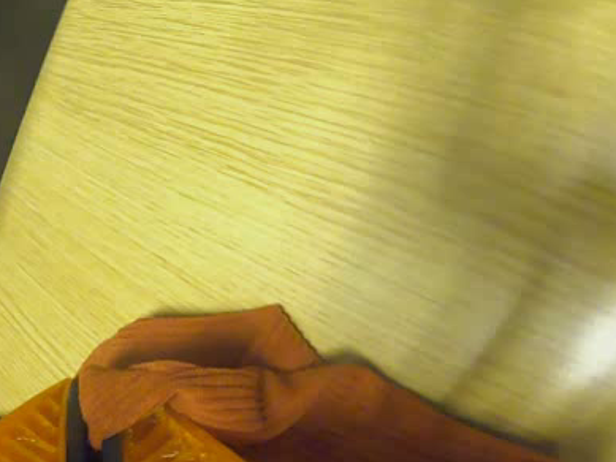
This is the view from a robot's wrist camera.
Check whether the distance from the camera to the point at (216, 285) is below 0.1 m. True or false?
False
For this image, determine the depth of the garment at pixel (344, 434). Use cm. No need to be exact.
14
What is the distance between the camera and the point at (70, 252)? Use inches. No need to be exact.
9
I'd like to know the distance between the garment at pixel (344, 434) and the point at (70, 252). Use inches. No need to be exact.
6
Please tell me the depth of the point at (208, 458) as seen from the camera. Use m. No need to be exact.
0.10
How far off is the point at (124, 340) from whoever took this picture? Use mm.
168
